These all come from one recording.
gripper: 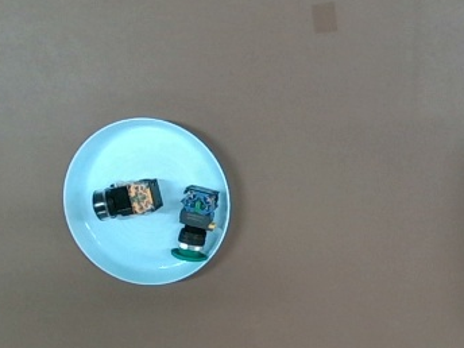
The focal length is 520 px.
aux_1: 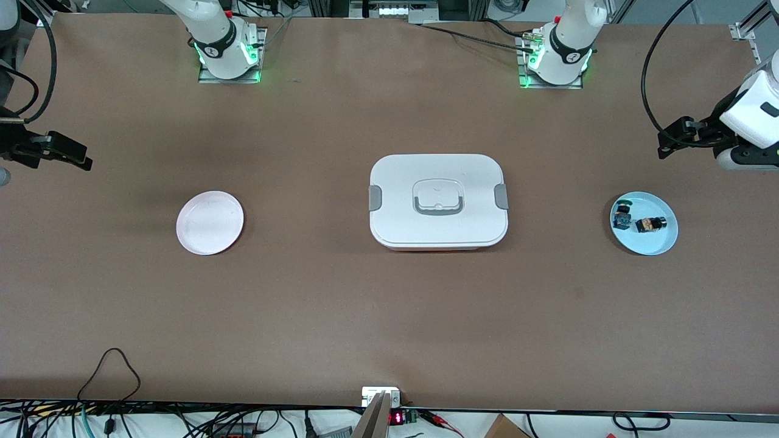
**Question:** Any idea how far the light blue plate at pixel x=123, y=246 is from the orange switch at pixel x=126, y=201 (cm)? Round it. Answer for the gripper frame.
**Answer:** 6 cm

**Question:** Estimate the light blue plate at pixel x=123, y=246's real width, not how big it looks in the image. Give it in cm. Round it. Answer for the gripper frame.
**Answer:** 19 cm

